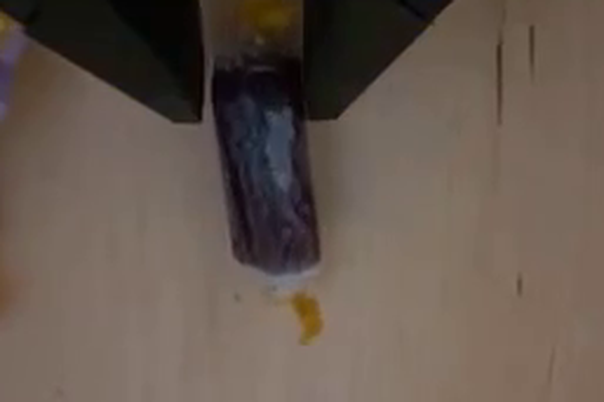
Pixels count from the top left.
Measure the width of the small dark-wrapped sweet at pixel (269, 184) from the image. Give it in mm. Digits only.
12

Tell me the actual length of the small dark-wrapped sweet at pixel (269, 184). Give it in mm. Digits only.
45

